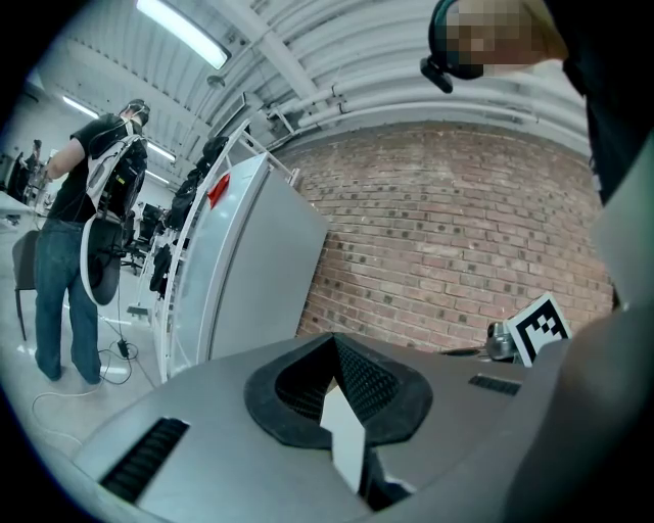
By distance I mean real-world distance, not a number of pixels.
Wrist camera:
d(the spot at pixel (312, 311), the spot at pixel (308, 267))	28.0 cm
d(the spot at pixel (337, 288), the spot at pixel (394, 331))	37.2 cm
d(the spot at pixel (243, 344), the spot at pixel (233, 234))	44.2 cm
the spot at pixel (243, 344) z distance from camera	53.4 cm
